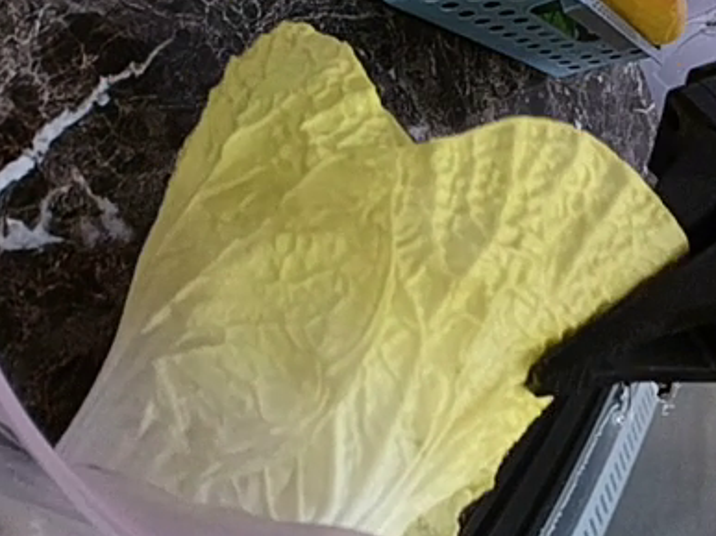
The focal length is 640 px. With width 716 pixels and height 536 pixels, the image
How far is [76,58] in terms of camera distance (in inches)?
6.97

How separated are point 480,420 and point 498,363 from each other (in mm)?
15

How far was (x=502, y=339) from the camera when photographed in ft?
0.474

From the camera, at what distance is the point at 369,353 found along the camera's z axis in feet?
0.432

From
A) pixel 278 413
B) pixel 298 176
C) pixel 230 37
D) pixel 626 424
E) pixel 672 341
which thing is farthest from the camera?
pixel 626 424

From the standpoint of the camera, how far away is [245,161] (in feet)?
0.486

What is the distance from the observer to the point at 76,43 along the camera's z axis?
0.177m

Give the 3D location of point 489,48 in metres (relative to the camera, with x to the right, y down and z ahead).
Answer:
(0.079, -0.133, 0.365)

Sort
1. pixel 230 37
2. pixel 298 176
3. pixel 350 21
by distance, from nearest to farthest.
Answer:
1. pixel 298 176
2. pixel 230 37
3. pixel 350 21

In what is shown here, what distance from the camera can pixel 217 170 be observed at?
14.8 cm

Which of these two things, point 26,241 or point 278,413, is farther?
point 26,241

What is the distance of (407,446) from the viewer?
0.134 metres

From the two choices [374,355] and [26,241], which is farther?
[26,241]

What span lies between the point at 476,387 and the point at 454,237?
0.116 ft

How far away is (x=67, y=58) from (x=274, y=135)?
8.0cm

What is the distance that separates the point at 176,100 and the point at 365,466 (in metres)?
0.138

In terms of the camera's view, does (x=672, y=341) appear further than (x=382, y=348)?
Yes

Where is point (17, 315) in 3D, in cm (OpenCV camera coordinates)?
(-9.3, 1.3, 15.6)

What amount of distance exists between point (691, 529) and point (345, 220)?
58.9 centimetres

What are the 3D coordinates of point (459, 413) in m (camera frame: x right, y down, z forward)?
(0.023, 0.034, 0.143)

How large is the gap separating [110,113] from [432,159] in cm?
10.6

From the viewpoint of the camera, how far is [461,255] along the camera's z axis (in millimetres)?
141

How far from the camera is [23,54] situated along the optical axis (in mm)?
164
